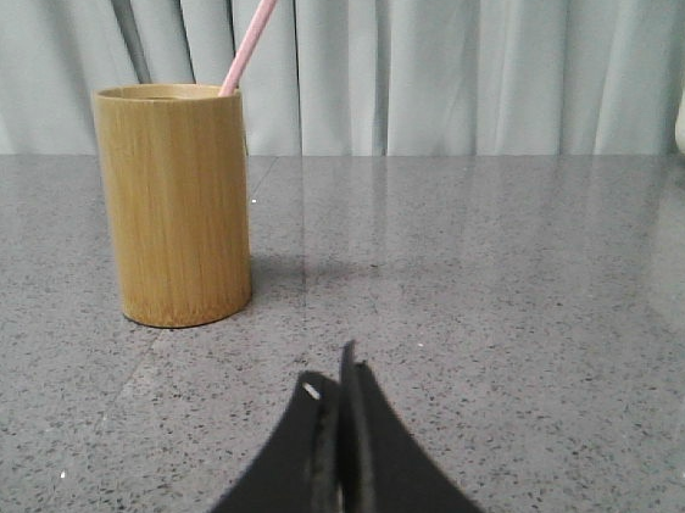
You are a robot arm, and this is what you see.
d(the chopstick at pixel x=255, y=32, the cylinder at pixel x=176, y=204): 10 cm
3D dist point x=99, y=467 to point x=368, y=11: 60 cm
farther from lens, the chopstick at pixel x=255, y=32 or point x=368, y=11: Point x=368, y=11
point x=496, y=375 / point x=672, y=24 distance: 58 cm
Euclidean point x=572, y=333–point x=661, y=93: 50 cm
farthest of point x=27, y=171 and the cylinder at pixel x=176, y=204: Point x=27, y=171
lens-to-point x=672, y=24 distance: 69 cm
point x=496, y=375 range from camera: 30 cm
